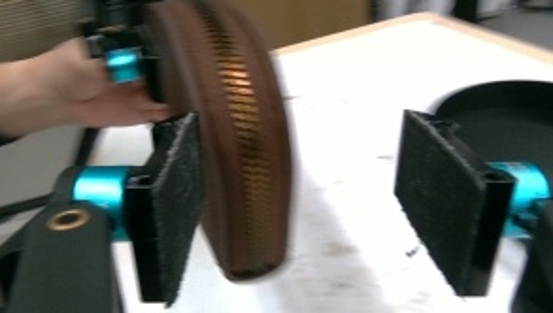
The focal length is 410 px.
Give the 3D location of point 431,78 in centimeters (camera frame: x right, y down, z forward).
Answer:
(18.0, -9.1, 48.4)

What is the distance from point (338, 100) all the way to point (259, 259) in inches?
13.94

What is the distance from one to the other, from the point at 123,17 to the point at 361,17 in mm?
1918

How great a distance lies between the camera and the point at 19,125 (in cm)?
36.2

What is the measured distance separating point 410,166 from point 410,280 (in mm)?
172

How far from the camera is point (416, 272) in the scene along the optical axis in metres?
0.260

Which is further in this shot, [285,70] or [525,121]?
[285,70]

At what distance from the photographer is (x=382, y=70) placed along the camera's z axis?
0.520 metres

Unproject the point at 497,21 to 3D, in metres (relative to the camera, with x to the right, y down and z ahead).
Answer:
(1.250, -0.764, 2.357)

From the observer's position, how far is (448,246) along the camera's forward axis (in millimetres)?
90

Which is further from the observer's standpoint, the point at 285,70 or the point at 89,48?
the point at 285,70

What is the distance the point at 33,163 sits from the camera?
1.612 meters

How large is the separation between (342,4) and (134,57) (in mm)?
1901

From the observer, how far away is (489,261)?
0.082 meters

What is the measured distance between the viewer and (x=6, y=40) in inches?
78.83

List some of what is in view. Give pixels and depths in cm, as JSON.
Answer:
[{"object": "pouch", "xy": [233, 119], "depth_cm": 11.3}]

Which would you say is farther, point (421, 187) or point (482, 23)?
point (482, 23)

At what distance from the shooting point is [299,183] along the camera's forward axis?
13.92 inches
